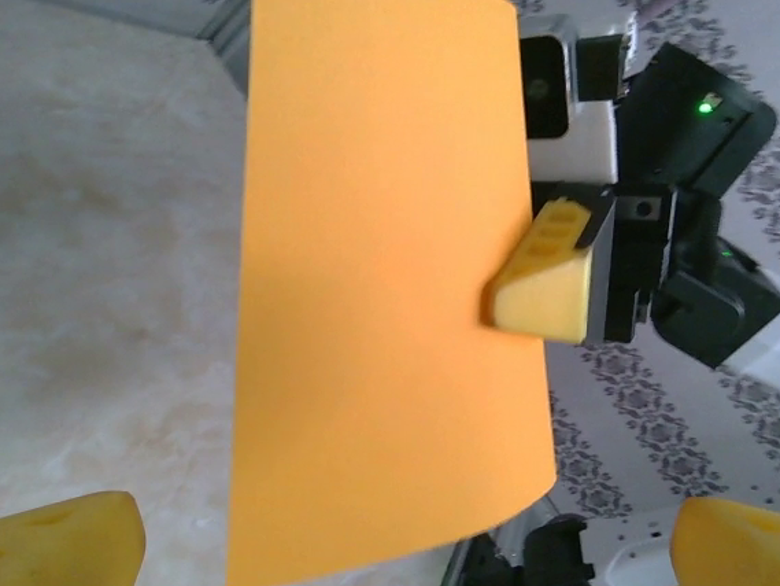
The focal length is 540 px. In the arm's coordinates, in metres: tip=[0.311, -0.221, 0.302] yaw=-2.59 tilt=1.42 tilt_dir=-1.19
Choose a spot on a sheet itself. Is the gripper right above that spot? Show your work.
Sheet itself: at (384, 294)
Spot straight below the gripper: below the image
Error right in the image ~ -0.002 m
Error up in the image ~ 0.074 m
Image right, in the arm's axes = (cos(yaw), sin(yaw)) = (cos(-2.59), sin(-2.59)) = (-0.852, -0.524)
Image up, in the arm's axes = (-sin(yaw), cos(yaw)) = (0.524, -0.852)
Move = error right * image right + error up * image up = -0.002 * (-0.852, -0.524) + 0.074 * (0.524, -0.852) = (0.040, -0.062) m
Target = tip + move = (0.311, -0.221) + (0.040, -0.062) = (0.351, -0.283) m
Distance to move = sqrt(0.040**2 + (-0.062)**2) = 0.074 m
Lined up (within 0.02 m)? 0.074 >= 0.02, so no
